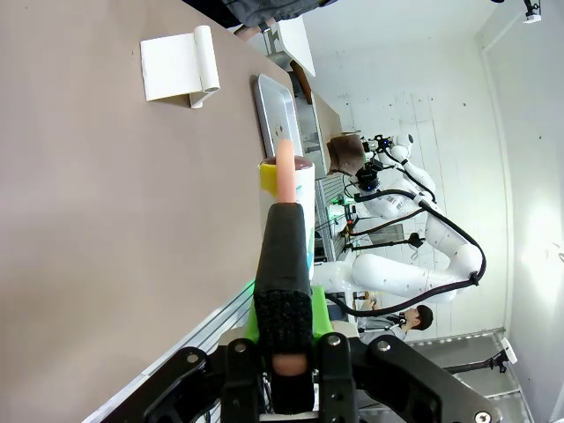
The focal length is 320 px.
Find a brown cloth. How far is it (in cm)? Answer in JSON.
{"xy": [345, 149], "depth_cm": 101.9}
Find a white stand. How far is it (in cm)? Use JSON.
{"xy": [179, 66], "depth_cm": 41.9}
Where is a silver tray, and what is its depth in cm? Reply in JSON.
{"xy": [273, 97], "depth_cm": 95.9}
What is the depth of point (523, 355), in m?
2.832
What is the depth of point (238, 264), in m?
0.631
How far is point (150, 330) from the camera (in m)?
0.379
